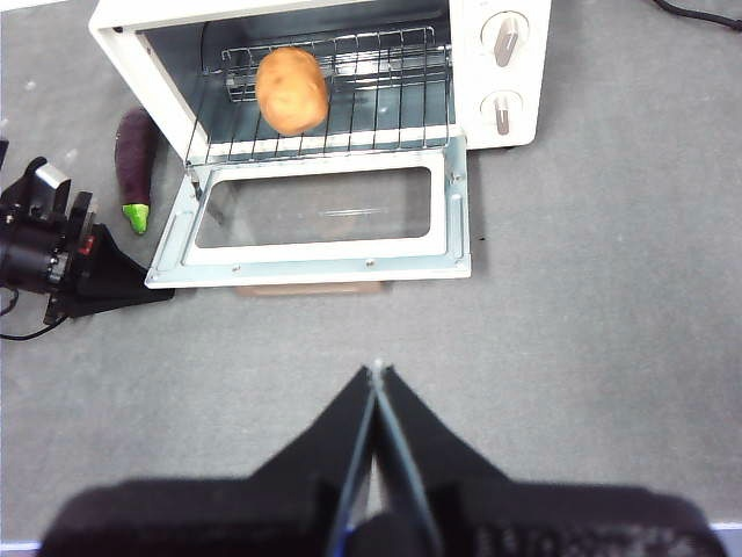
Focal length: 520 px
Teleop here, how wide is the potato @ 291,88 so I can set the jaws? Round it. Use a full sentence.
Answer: A grasp on the potato @ 291,88 requires a jaw opening of about 6 centimeters.
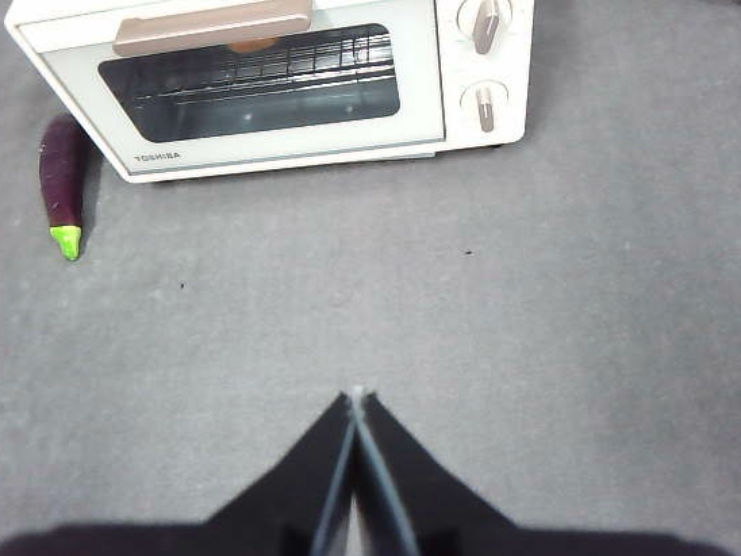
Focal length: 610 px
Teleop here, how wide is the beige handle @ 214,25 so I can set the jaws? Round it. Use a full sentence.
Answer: A grasp on the beige handle @ 214,25 requires a jaw opening of about 2 centimeters.
